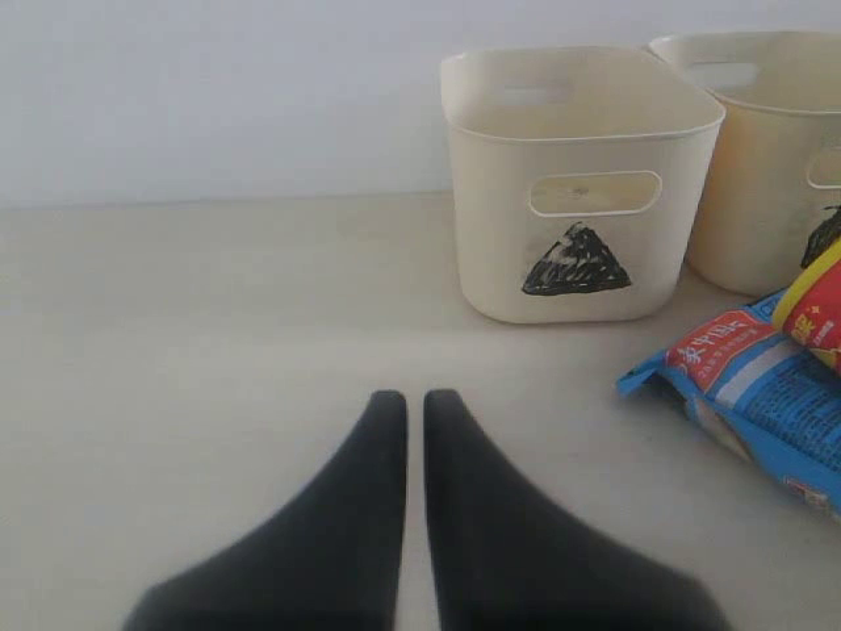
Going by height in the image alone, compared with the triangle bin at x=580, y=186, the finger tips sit lower.
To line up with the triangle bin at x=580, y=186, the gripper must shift right.
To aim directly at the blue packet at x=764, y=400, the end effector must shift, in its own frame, down.
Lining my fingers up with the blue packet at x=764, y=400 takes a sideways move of 6.4 inches to the right.
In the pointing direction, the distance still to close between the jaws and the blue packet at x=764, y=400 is 6.7 inches.
